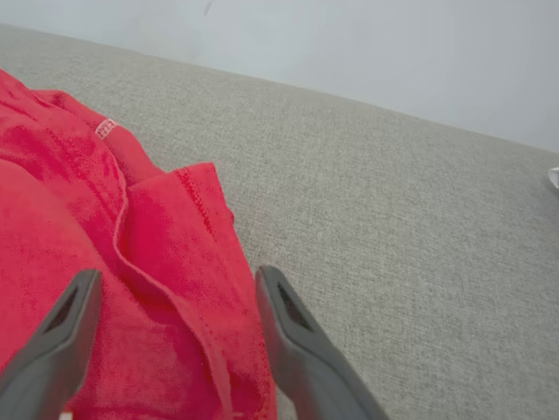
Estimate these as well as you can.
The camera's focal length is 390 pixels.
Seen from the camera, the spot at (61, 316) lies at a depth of 8.0 cm.
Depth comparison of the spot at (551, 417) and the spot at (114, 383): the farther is the spot at (551, 417).
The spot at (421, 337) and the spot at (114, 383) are 11.9 cm apart.
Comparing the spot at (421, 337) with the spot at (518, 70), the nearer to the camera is the spot at (421, 337).
